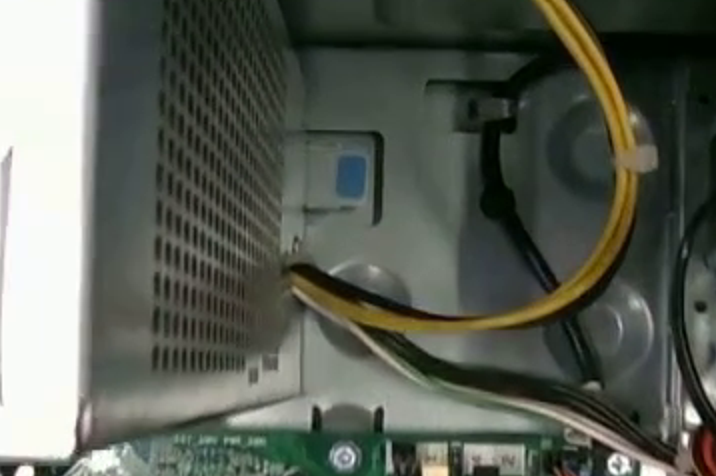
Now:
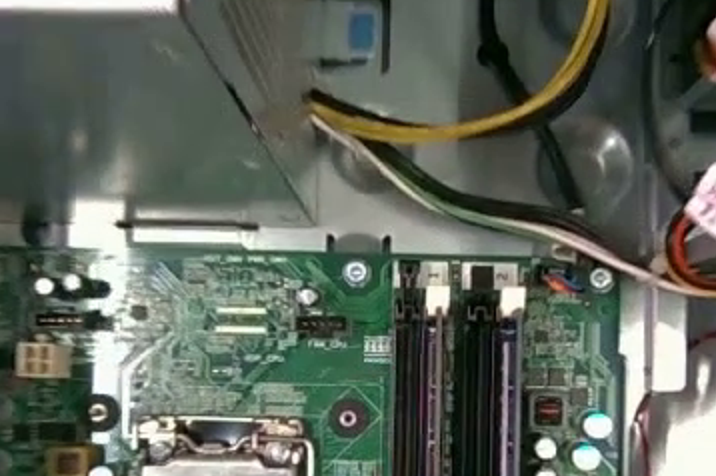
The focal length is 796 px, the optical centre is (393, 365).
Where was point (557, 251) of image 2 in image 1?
[569, 434]
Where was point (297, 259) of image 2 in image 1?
[277, 440]
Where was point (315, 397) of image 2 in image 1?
out of view
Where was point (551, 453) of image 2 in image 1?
out of view
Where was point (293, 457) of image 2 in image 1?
out of view
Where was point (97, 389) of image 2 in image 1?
out of view
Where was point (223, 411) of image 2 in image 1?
out of view
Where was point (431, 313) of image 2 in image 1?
out of view
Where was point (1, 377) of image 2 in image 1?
out of view
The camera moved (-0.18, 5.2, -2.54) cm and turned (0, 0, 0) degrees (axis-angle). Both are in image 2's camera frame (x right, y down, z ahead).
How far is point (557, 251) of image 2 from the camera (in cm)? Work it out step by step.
Match in image 1: (569, 434)
Lens distortion: small
Corrected for the turn = (569, 434) rotated by (0, 0, 0) degrees = (569, 434)
Disparity in y = 434 - 251 = 183 px
Pixels from centre = 434 - 365 = 69 px
Depth = (focal length * move down - pixels from centre * move ahead) / disparity = (796 * 5.2 - 69 * (-2.54)) / 183 = (4139.2 - (-175.26)) / 183 = 4314.46 / 183 = 23.6 cm
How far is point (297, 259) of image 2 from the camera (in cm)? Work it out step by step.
Match in image 1: (277, 440)
Lens distortion: small
Corrected for the turn = (277, 440) rotated by (0, 0, 0) degrees = (277, 440)
Disparity in y = 440 - 259 = 181 px
Pixels from centre = 440 - 365 = 75 px
Depth = (focal length * move down - pixels from centre * move ahead) / disparity = (796 * 5.2 - 75 * (-2.54)) / 181 = (4139.2 - (-190.5)) / 181 = 4329.7 / 181 = 23.9 cm
